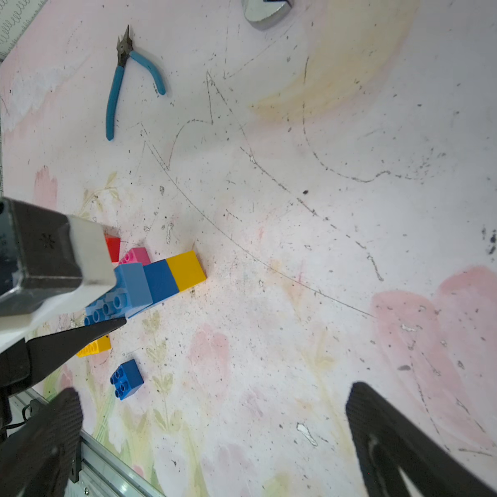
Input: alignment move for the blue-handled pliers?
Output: 10.6 centimetres left, 13.1 centimetres up
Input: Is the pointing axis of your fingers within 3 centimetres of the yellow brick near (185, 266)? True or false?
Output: False
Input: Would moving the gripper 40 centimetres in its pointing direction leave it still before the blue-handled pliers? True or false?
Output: False
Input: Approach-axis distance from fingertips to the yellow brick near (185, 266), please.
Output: ~16.8 centimetres
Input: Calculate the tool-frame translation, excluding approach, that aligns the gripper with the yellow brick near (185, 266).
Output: 2.6 centimetres left, 5.0 centimetres down
